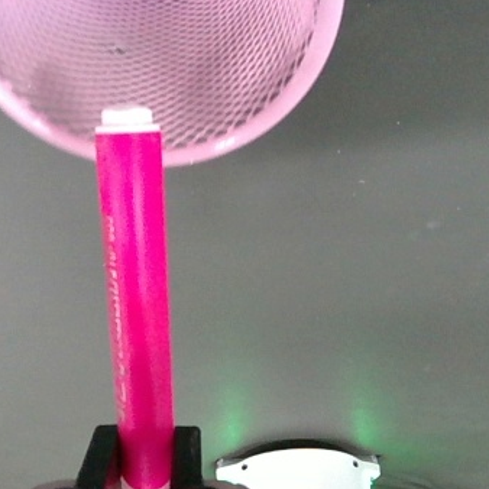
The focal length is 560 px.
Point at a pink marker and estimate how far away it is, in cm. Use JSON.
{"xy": [129, 149], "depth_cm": 11.7}
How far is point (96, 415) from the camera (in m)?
0.55
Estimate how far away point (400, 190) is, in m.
0.30
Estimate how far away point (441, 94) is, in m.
0.25
